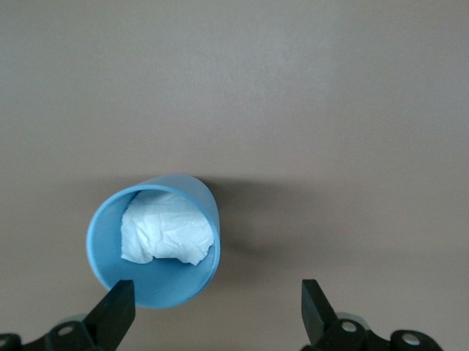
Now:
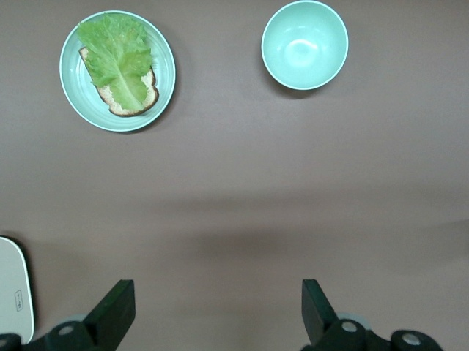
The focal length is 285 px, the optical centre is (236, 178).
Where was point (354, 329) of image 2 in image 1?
on the gripper
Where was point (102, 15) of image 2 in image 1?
out of view
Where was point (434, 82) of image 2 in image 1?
out of view
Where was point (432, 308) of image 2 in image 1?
out of view
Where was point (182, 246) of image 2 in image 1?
[81, 234]
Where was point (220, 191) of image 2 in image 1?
[161, 125]
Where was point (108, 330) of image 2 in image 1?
on the gripper
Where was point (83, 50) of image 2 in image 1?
out of view
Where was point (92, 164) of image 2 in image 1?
out of view
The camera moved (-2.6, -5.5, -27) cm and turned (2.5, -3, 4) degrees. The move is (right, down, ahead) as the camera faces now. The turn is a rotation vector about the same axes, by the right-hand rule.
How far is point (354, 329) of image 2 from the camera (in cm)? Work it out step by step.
Same point in image 1: it moves with the camera, so can't triangulate
Depth by eye ~ 10.1 cm
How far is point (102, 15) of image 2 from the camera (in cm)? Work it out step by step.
Same point in image 1: out of view, so can't triangulate
Depth by eye ~ 47.1 cm
